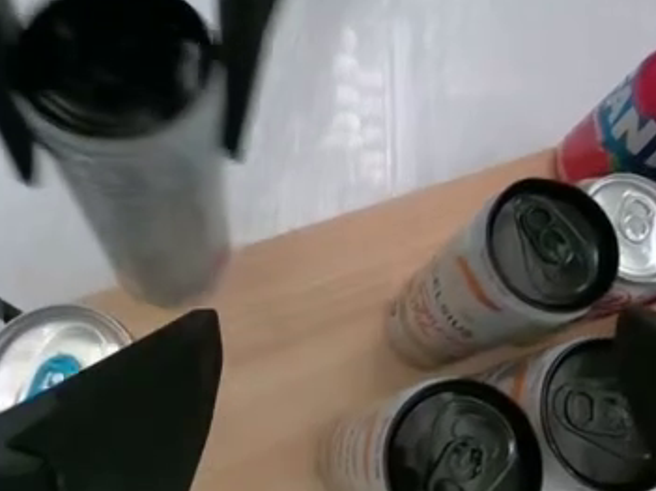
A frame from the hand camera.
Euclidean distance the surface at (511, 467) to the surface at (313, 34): 38.1 centimeters
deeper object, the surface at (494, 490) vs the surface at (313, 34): the surface at (313, 34)
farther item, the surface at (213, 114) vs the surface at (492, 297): the surface at (492, 297)
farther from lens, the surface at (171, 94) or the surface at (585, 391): the surface at (585, 391)
